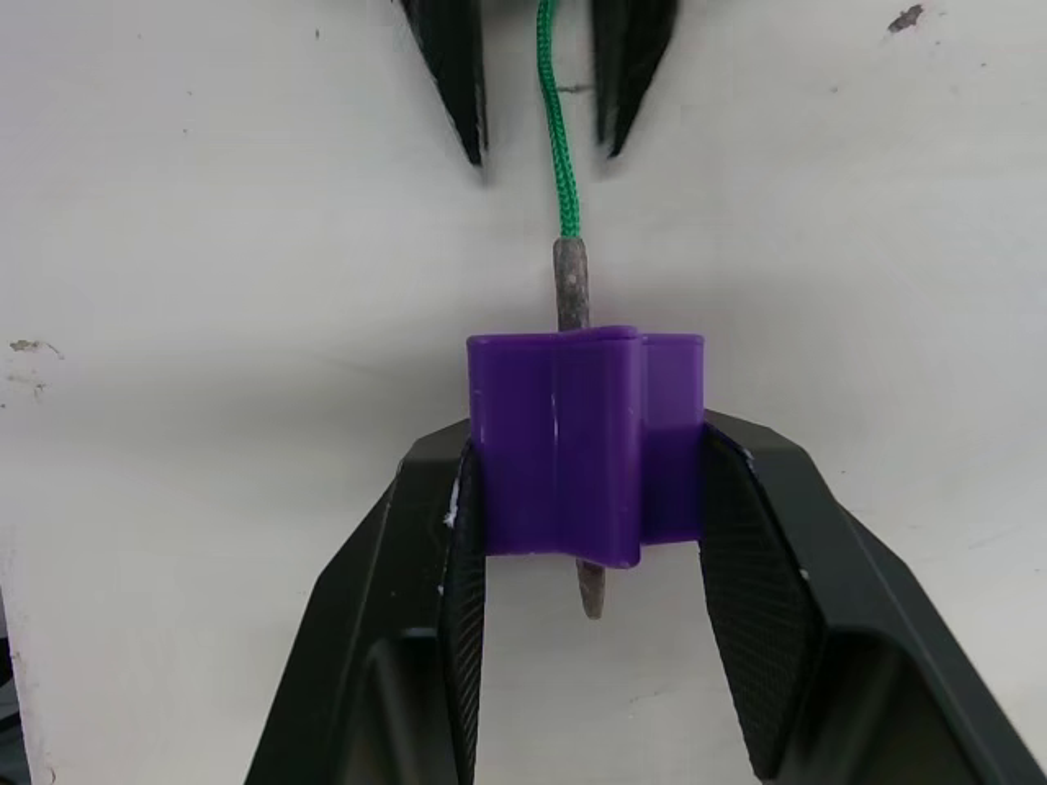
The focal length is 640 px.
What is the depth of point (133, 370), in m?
0.10
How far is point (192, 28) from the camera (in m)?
0.10
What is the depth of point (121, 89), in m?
0.10
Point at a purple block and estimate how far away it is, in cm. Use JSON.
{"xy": [586, 416], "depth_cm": 8.0}
